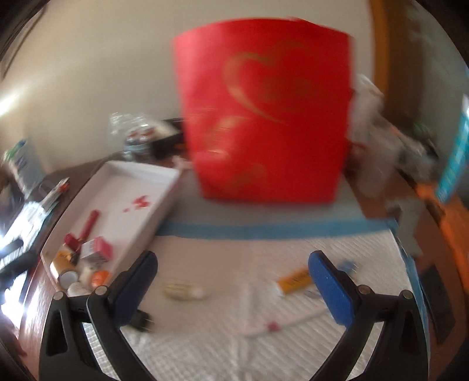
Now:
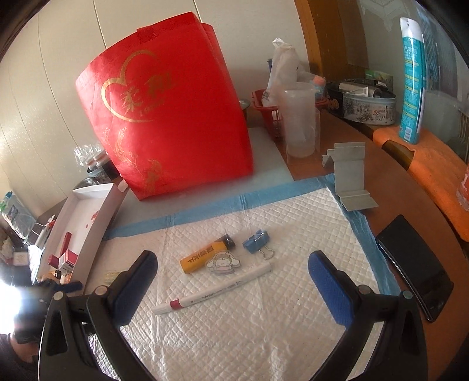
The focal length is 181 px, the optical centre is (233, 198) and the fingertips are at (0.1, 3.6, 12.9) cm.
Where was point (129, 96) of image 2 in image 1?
[268, 86]
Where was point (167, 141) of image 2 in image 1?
[286, 150]
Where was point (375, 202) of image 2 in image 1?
[421, 250]
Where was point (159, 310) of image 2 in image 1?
[249, 333]
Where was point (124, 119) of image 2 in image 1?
[250, 107]
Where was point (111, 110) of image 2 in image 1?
[233, 89]
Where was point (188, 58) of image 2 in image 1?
[336, 79]
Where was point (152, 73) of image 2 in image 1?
[302, 75]
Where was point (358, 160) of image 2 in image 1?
[416, 213]
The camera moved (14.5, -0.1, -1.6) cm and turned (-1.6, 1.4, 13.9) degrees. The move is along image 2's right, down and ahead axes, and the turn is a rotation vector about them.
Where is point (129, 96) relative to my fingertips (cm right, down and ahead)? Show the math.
Same point in image 1: (268, 86)
Lens distortion: too large to triangulate
Depth by eye ~ 18.8 cm
Right of the camera ~ -14.1 cm
Down from the camera ~ -13.8 cm
Offset = (right, down, depth) - fingertips = (-14.1, -13.8, 18.8) - (0.1, 3.6, 12.9) = (-14.2, -17.4, 5.9) cm
Would the fingertips close on that exact spot? no
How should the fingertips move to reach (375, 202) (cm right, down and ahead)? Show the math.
Same point in image 1: (421, 250)
Lens distortion: too large to triangulate
Depth by eye ~ 20.4 cm
Right of the camera ~ 20.8 cm
Down from the camera ~ 0.6 cm
Offset = (right, down, depth) - fingertips = (20.8, 0.6, 20.4) - (0.1, 3.6, 12.9) = (20.7, -3.0, 7.5) cm
Would the fingertips close on that exact spot? no
